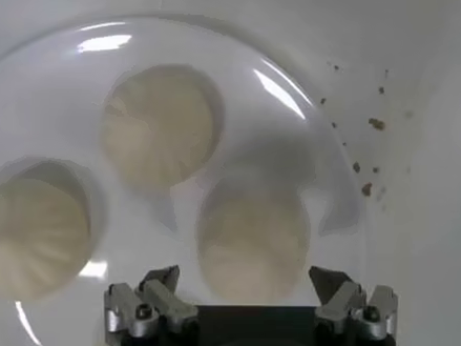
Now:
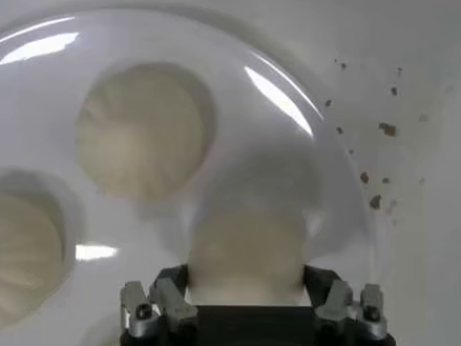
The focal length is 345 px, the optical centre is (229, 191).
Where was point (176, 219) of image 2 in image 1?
[189, 203]
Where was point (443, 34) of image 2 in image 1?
[425, 40]
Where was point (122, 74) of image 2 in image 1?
[141, 74]
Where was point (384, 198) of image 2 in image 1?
[375, 185]
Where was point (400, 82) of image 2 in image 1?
[387, 82]
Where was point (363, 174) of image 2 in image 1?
[355, 164]
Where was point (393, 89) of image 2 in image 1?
[380, 89]
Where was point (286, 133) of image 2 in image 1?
[286, 127]
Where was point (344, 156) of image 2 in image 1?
[338, 147]
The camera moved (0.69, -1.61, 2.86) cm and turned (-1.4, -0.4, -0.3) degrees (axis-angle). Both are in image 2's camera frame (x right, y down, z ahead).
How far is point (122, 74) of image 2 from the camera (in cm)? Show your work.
In image 1: (141, 74)
Lens distortion: small
With the camera's turn undone = (141, 74) rotated by (1.4, 0.4, 0.3) degrees = (143, 64)
Shift in x = 143 − 122 = 21 px
Pixels from centre = 143 − 229 = -86 px
Depth = (focal length × move right − pixels from centre × move ahead) ÷ shift = (345 × 0.69 − (-86) × 2.86) ÷ 21 = (238.05 − (-245.96)) ÷ 21 = 484.01 ÷ 21 = 23.0 cm
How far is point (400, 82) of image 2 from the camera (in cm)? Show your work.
In image 1: (387, 82)
Lens distortion: small
With the camera's turn undone = (387, 82) rotated by (1.4, 0.4, 0.3) degrees = (392, 73)
Shift in y = 73 − 82 = -9 px, too small to triangulate
Estimated depth ≈ 26.2 cm
